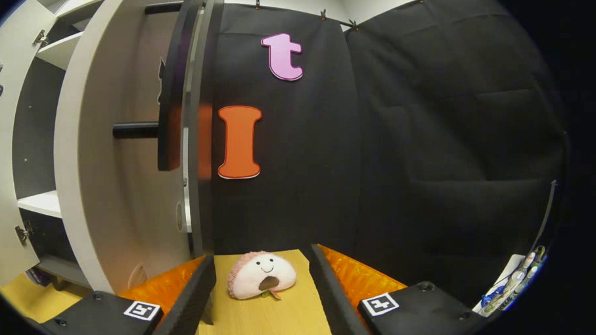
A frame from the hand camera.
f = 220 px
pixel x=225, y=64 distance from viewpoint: 78 centimeters
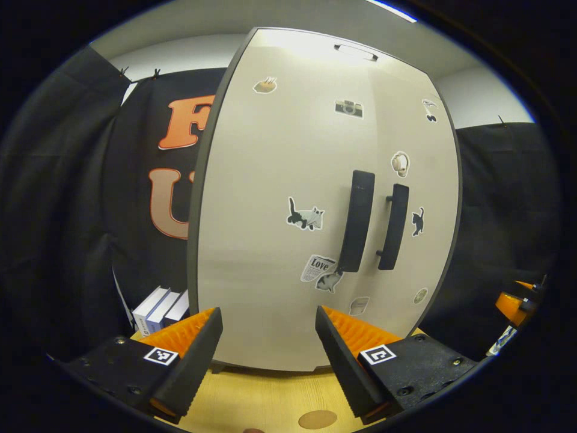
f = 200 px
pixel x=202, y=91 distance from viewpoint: 67 centimeters
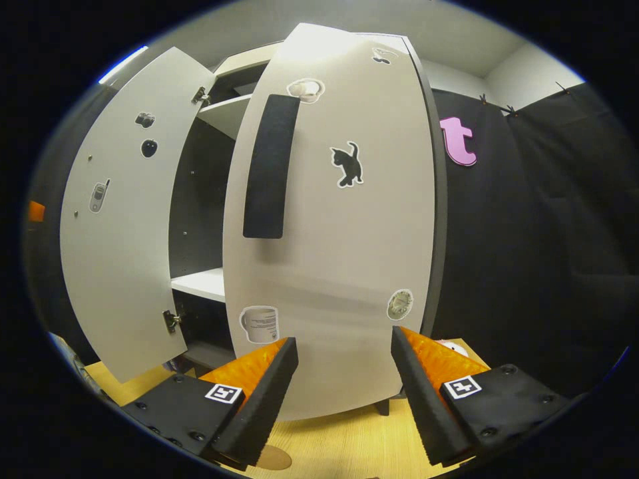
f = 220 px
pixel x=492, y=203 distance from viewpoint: 69 centimeters
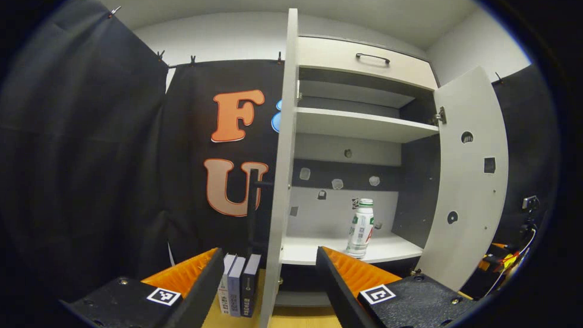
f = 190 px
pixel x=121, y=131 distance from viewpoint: 56 centimeters
